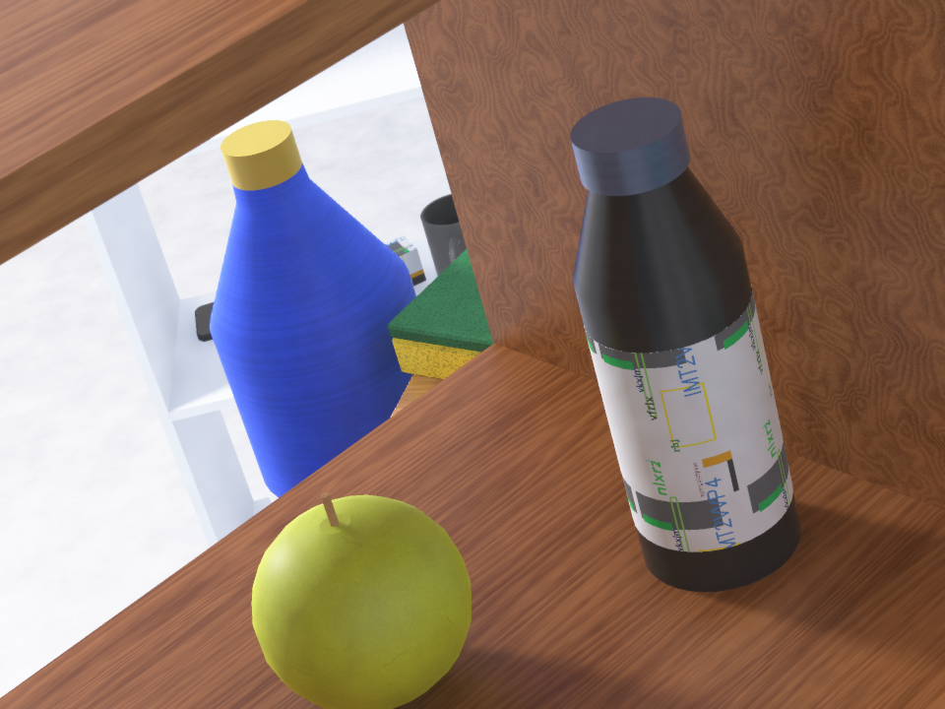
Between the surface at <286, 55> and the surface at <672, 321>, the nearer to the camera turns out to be the surface at <286, 55>.
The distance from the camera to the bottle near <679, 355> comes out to 0.60 m.
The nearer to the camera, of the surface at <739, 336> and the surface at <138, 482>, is the surface at <739, 336>.
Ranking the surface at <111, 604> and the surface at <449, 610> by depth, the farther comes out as the surface at <111, 604>.
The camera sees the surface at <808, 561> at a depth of 0.64 m.
